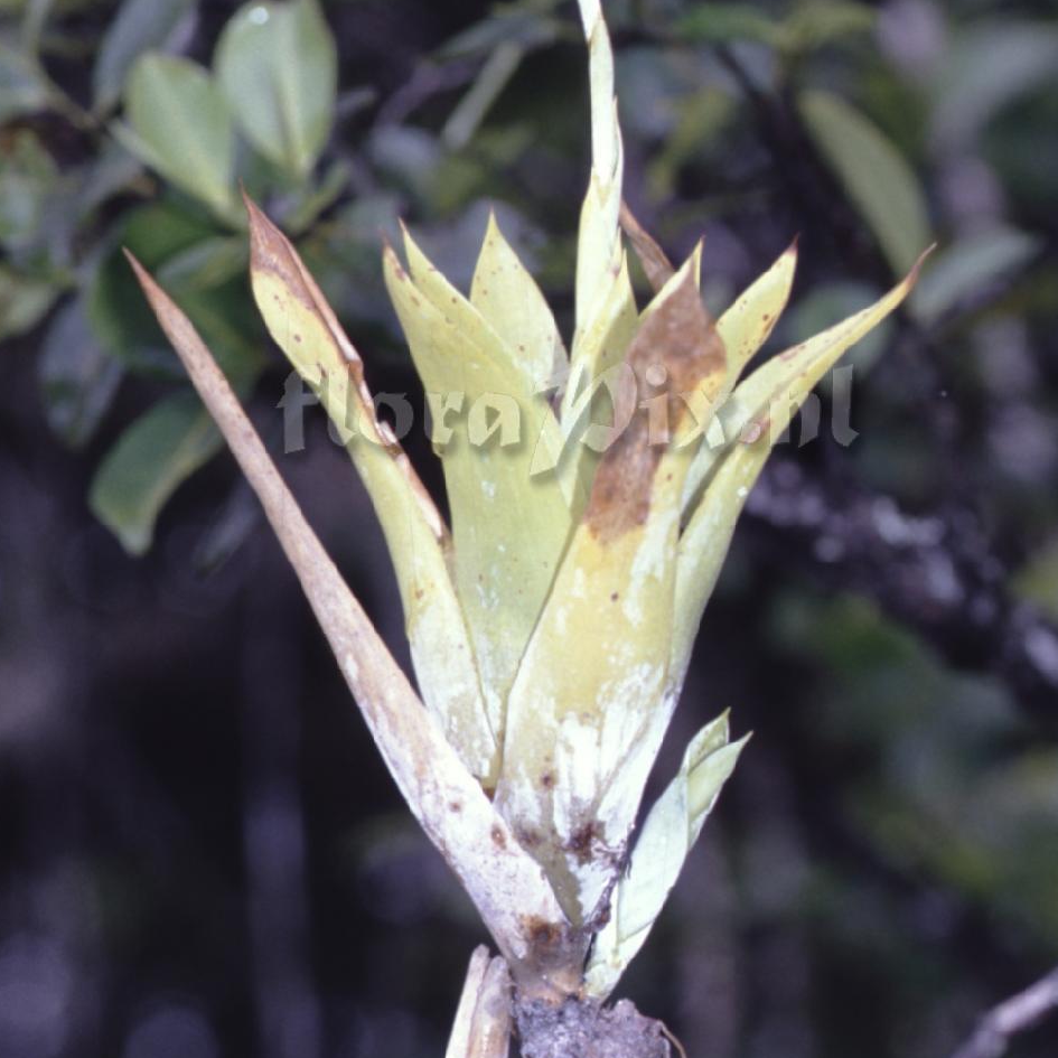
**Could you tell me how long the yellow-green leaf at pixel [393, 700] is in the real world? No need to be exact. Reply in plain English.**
The true length of the yellow-green leaf at pixel [393, 700], not its pixel size, is 205 millimeters.

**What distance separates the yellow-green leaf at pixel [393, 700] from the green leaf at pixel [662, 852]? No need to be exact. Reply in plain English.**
Going straight from the yellow-green leaf at pixel [393, 700] to the green leaf at pixel [662, 852] covers 82 millimeters.

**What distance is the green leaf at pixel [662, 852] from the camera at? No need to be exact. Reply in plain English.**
The green leaf at pixel [662, 852] lies at roughly 610 millimeters from the camera.

